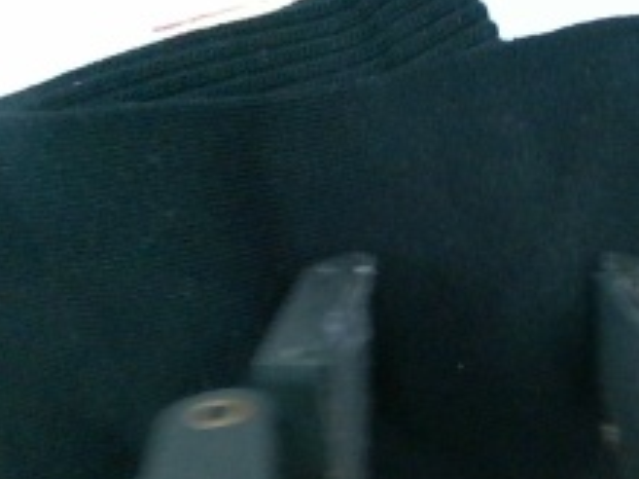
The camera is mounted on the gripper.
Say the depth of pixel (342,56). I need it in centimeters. 9.5 cm.
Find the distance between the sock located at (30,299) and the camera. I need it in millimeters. 92 mm.
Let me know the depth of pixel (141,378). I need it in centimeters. 9.2 cm.
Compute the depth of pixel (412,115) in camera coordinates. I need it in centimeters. 9.0 cm.
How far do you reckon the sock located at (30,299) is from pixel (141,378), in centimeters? 1.8 cm.
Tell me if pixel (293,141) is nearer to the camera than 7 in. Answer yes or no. Yes.
